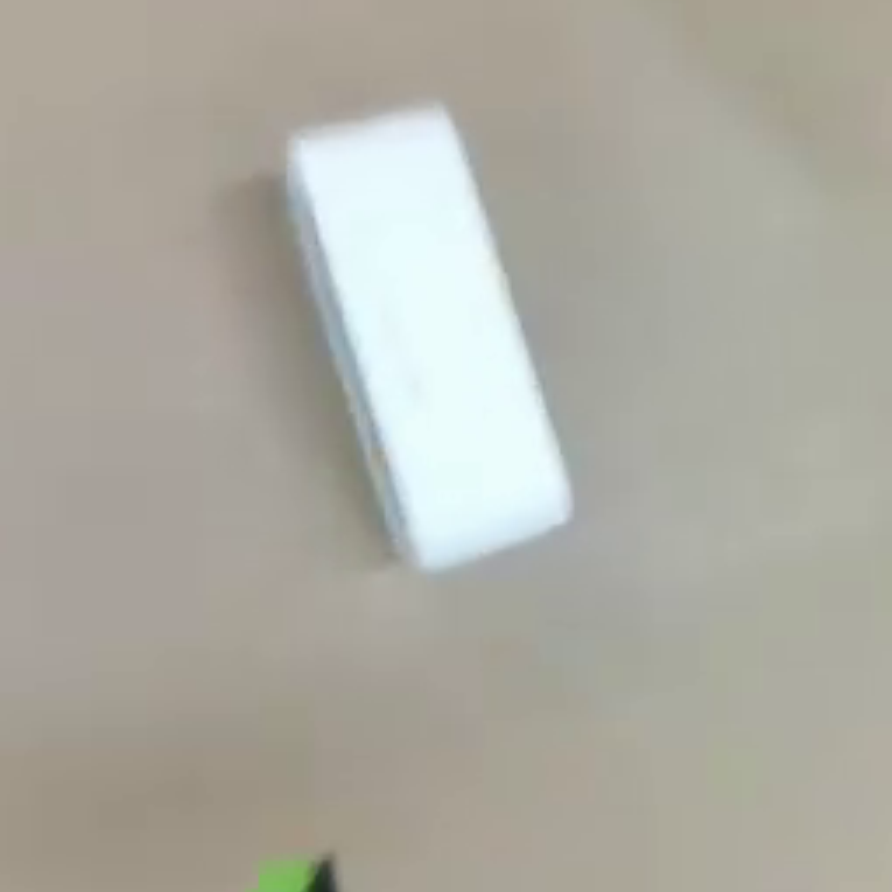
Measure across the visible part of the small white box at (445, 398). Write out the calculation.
Actual span: about 13.4 cm
Edge pixels: (358, 123), (493, 550)
Apparent span = sqrt((493 - 358)^2 + (550 - 123)^2) = 448 px
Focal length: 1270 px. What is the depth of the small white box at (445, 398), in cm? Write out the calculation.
Distance = focal length * actual span / apparent span = 1270 * 13.4 / 448 = 38.0 cm
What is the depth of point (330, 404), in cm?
42.9
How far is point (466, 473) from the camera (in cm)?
37.0
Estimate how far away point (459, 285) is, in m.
0.370
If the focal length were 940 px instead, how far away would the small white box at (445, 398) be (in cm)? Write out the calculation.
Distance = focal length * actual span / apparent span = 940 * 13.4 / 448 = 28.1 cm
